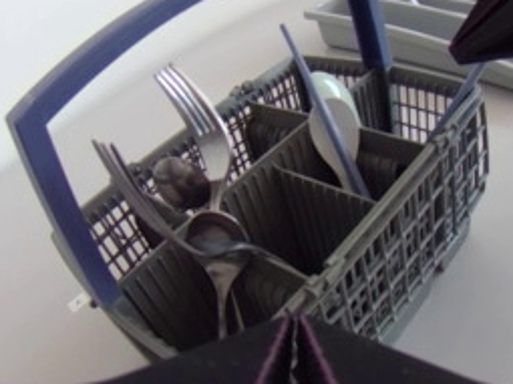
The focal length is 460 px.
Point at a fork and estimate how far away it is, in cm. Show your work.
Pixel: (188, 99)
Edges: (176, 68), (224, 183)
Size in the image = sqrt((224 - 176)^2 + (183 - 68)^2) = 125 px
Actual size: about 5.9 cm
Distance = focal length * actual size / size in the image = 460 * 5.9 / 125 = 21.7 cm
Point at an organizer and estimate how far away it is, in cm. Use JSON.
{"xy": [363, 248], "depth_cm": 17.9}
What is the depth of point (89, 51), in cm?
14.0
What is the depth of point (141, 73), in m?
0.731
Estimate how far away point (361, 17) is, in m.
0.259
